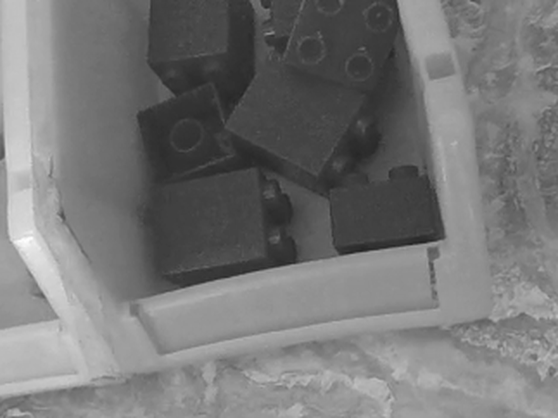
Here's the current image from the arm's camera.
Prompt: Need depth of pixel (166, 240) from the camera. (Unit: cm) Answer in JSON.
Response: {"result_cm": 23}

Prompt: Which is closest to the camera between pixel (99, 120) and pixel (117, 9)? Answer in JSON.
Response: {"result": "pixel (99, 120)"}

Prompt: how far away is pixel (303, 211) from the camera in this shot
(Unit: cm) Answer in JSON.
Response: {"result_cm": 25}

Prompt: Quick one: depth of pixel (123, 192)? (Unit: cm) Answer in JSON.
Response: {"result_cm": 23}

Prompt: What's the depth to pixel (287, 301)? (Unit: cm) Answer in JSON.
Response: {"result_cm": 20}

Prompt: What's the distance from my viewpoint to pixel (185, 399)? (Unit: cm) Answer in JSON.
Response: {"result_cm": 25}

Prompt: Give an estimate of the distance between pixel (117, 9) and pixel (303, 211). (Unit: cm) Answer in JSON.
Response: {"result_cm": 10}

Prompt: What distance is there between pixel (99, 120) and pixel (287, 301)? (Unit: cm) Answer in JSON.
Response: {"result_cm": 9}

